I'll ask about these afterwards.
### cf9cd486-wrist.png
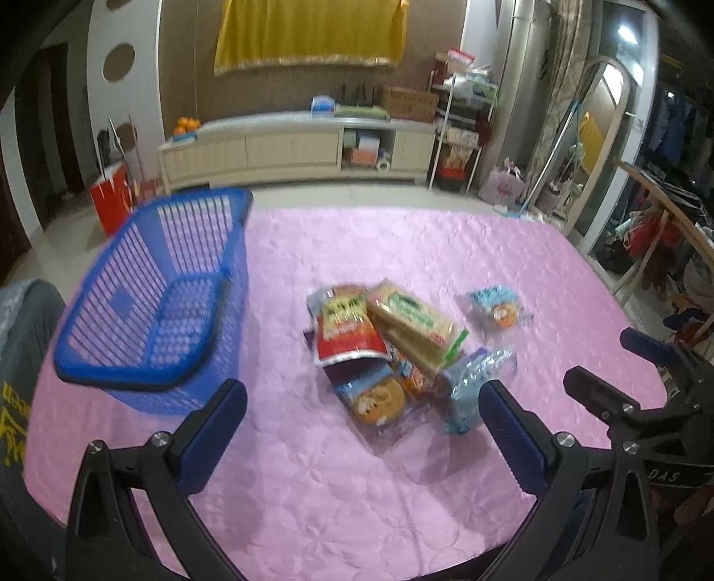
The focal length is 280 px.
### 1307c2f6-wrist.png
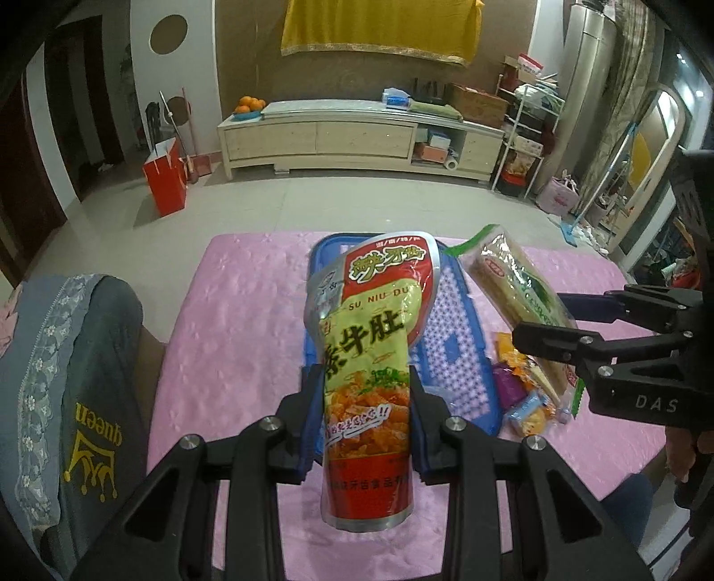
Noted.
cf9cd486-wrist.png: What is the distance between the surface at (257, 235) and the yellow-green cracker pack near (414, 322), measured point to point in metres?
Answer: Somewhere around 0.30 meters.
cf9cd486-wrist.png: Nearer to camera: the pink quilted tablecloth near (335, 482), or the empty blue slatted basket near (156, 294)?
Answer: The pink quilted tablecloth, it seems.
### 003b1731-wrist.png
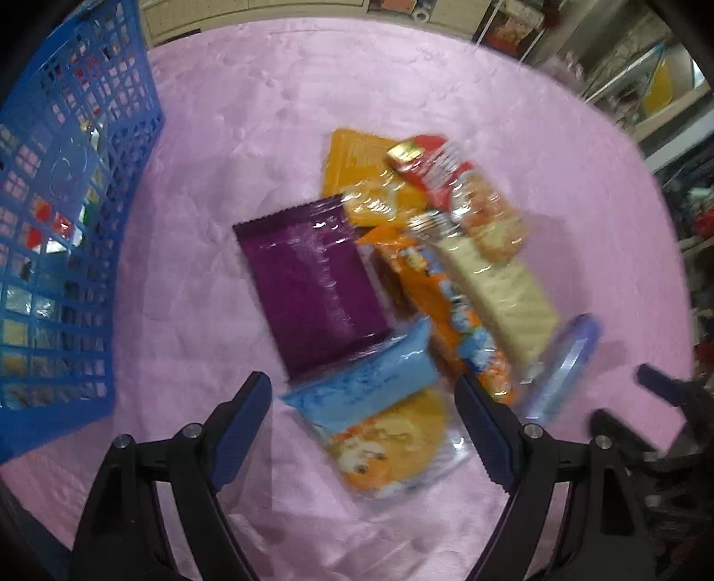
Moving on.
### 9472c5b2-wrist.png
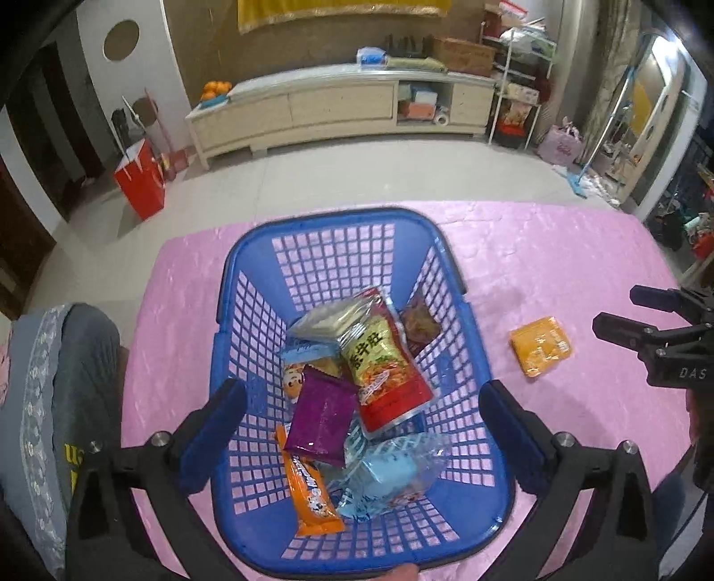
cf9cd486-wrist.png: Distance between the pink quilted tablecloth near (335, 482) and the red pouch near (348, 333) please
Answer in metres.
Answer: Straight line: 0.15 meters.
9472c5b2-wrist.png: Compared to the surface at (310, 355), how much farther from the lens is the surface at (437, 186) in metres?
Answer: It's 0.88 meters farther away.
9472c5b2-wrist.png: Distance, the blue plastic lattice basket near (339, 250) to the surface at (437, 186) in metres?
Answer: Best guess: 1.06 meters.
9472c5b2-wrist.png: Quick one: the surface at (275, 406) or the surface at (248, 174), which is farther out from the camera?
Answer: The surface at (248, 174), I'd say.
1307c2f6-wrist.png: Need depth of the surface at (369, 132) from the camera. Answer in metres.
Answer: Its depth is about 1.30 meters.
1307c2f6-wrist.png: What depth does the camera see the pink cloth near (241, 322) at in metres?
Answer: About 0.38 meters.
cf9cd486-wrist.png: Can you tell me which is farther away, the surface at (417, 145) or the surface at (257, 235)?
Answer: the surface at (417, 145)
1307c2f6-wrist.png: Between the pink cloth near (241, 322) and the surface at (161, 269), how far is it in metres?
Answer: Close to 1.00 meters.
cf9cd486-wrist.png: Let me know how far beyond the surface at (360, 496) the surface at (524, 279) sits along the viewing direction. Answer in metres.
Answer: That's about 0.22 meters.
